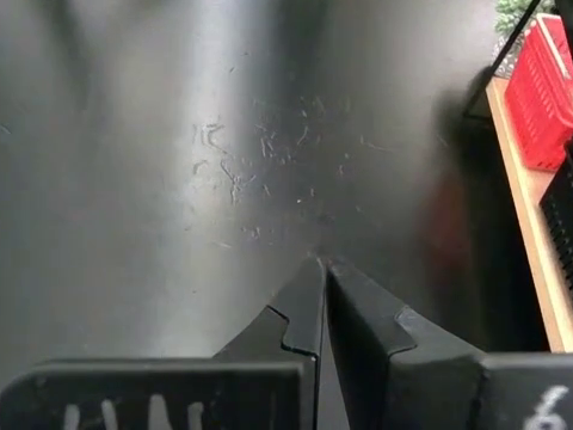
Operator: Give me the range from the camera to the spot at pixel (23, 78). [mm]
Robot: 356 mm
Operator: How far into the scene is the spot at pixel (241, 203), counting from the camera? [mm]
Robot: 310 mm
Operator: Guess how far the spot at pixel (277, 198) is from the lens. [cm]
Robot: 31.6 cm
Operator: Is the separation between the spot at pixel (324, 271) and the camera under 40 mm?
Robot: No
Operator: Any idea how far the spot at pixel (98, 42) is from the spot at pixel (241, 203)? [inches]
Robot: 9.7 in
